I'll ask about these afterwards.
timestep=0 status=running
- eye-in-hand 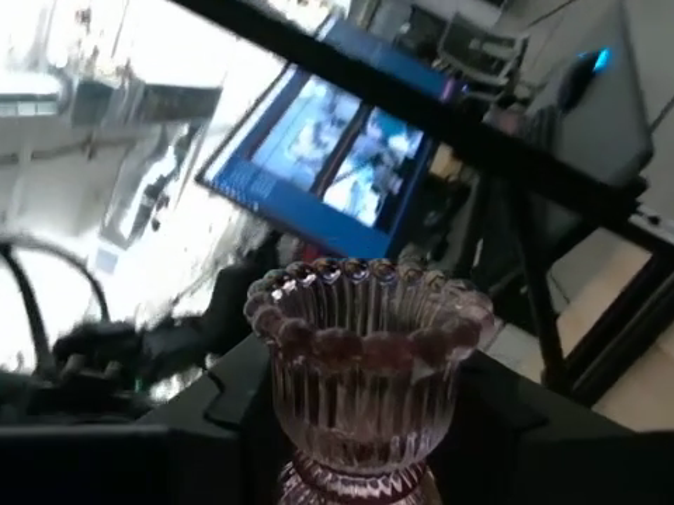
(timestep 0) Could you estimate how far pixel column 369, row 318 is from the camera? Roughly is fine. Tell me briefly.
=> Approximately 10 centimeters.
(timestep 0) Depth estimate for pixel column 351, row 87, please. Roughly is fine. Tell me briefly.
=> That's 47 centimeters.
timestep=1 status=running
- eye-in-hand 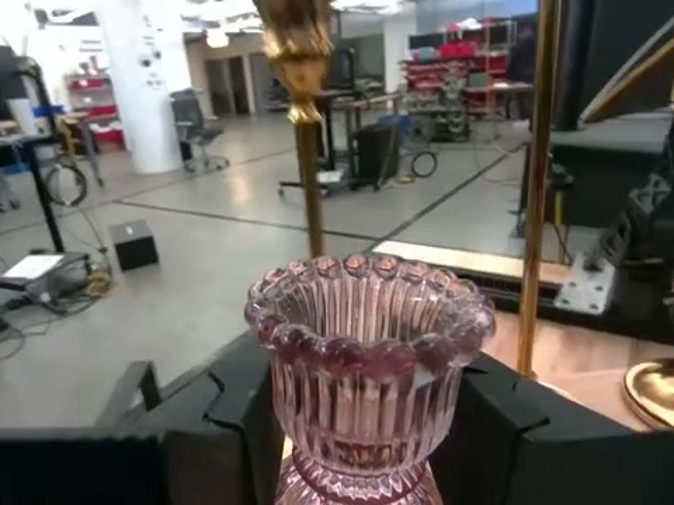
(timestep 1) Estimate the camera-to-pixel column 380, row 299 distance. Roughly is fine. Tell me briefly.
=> Roughly 10 centimeters from the viewpoint.
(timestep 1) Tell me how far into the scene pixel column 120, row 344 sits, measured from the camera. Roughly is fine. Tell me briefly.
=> Pixel column 120, row 344 sits about 220 centimeters away.
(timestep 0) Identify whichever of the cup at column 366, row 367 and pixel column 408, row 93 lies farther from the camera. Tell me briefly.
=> Pixel column 408, row 93 is further away.
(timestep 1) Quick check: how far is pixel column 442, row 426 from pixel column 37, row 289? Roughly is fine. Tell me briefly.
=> Best guess: 314 centimeters.
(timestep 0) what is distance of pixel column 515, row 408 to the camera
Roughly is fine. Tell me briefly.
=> Depth: 7 centimeters.
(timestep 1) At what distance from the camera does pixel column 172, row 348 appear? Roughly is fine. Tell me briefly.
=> Looks like 213 centimeters.
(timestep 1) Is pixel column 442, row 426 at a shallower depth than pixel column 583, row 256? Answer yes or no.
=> Yes
